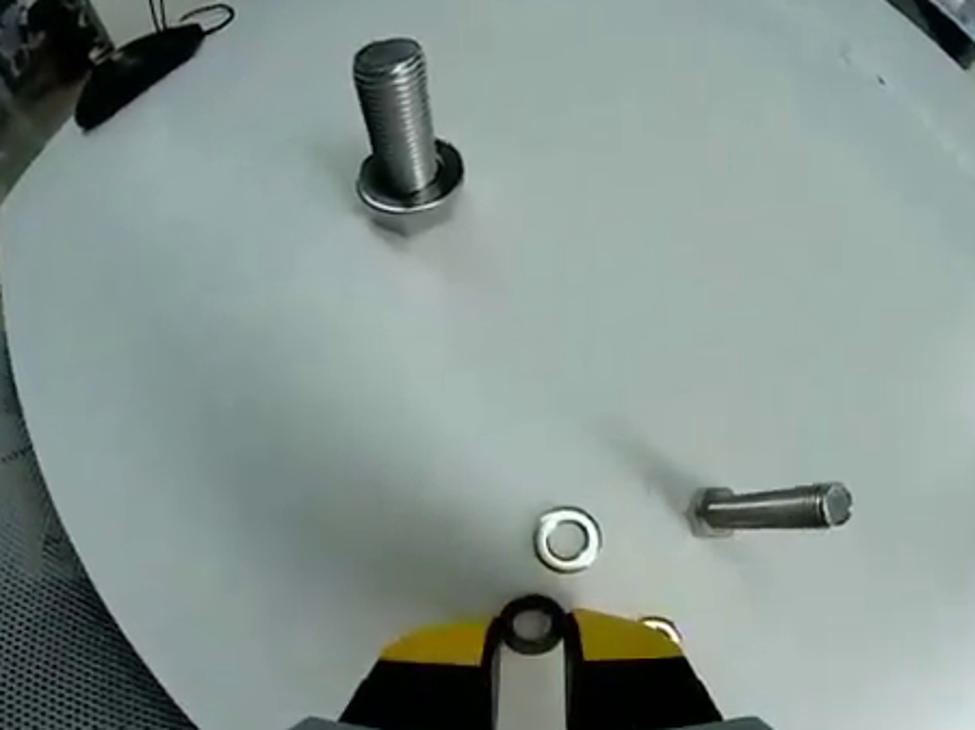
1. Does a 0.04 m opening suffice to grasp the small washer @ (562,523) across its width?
yes
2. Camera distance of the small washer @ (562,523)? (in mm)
approx. 129 mm
